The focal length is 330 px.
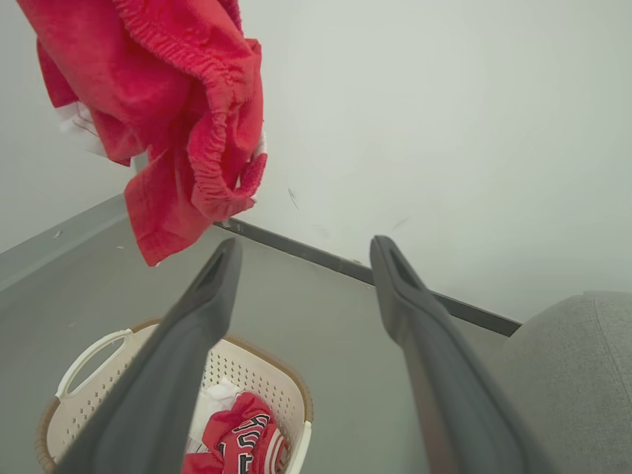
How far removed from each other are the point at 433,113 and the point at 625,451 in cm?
55.2

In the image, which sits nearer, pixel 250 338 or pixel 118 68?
pixel 118 68

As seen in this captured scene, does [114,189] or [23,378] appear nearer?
[23,378]

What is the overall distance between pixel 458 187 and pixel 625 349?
0.410 meters

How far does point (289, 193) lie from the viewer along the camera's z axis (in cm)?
84.2

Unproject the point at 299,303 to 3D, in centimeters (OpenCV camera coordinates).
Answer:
(-4.1, 16.6, 80.7)

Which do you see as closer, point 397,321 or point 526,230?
point 397,321

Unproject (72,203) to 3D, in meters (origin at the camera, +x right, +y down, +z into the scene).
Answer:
(-0.627, -0.088, 0.794)

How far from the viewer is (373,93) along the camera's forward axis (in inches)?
25.87

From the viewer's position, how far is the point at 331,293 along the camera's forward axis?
2.776 ft

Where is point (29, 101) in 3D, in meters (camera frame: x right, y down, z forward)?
(-0.604, -0.290, 0.647)

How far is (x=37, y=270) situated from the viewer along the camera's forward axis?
750 mm

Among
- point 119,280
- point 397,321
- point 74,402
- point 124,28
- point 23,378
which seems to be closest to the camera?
point 397,321

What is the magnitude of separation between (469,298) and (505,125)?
389mm

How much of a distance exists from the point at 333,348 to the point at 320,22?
25.75 inches

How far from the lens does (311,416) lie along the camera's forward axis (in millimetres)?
415

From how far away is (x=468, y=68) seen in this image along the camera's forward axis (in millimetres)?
581

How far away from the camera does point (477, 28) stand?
1.812ft

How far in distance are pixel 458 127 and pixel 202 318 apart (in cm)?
65.8

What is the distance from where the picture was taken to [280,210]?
880mm

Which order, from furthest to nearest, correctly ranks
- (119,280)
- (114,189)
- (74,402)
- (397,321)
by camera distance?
(114,189) > (119,280) > (74,402) > (397,321)

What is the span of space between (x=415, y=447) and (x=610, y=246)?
0.507 m

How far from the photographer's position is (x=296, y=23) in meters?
0.652
